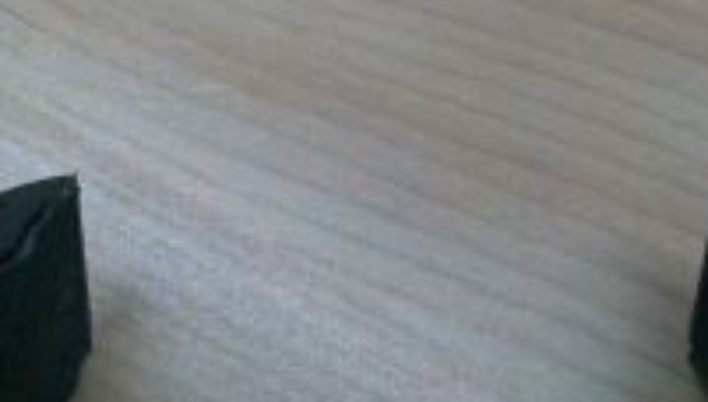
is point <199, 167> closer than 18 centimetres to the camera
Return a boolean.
True
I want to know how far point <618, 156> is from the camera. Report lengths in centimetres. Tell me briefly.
Point <618, 156> is at a depth of 11.5 centimetres.
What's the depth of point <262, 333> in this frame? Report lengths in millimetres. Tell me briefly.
In this image, the depth of point <262, 333> is roughly 101 millimetres.
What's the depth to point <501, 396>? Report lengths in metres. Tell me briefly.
The distance from the camera to point <501, 396> is 0.098 metres.
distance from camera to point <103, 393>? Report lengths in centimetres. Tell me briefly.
From the lens, point <103, 393> is about 9.7 centimetres away.
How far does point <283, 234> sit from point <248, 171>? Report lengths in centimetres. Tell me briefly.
The Euclidean distance from point <248, 171> to point <283, 234> measures 1.2 centimetres.
